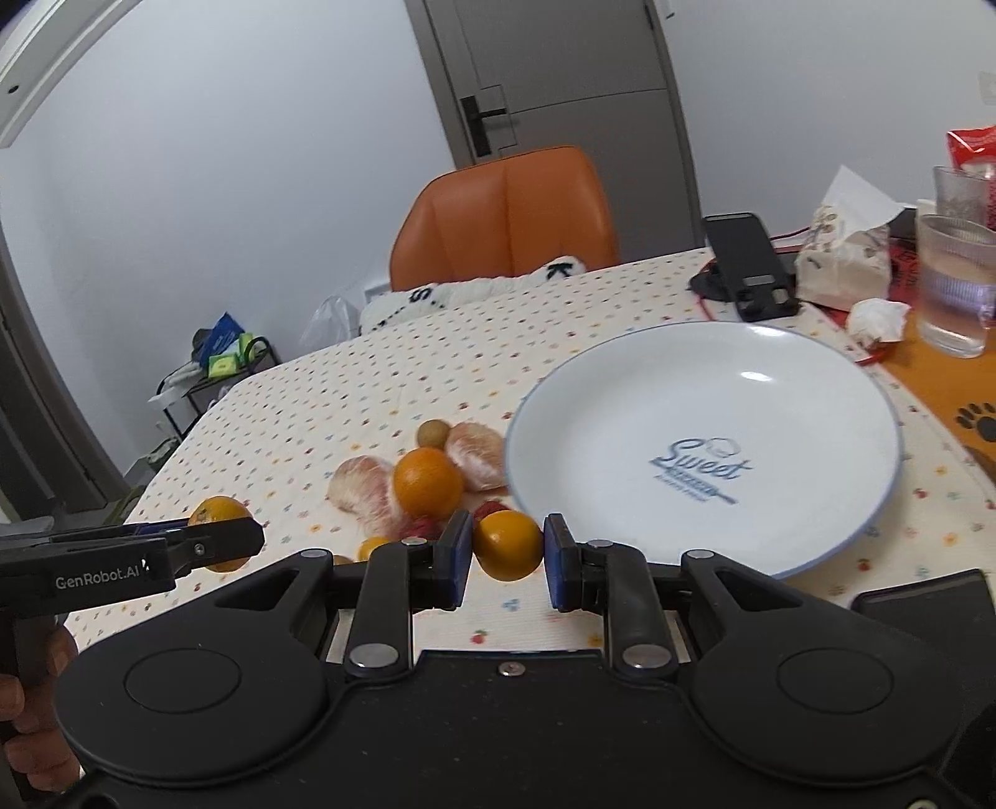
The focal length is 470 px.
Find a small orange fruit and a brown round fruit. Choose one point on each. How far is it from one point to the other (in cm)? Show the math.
Small orange fruit: pixel (427, 478), depth ≈ 24.3 cm
Brown round fruit: pixel (434, 434), depth ≈ 30.7 cm
Difference across the image ≈ 2.2 cm
Depth difference = 30.7 - 24.3 = 6.4 cm
Straight-line distance = sqrt(difference across the image^2 + depth difference^2) = sqrt(2.2^2 + 6.4^2) = 6.8 cm
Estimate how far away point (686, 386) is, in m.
0.284
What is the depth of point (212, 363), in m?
1.683
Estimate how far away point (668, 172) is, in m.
1.552
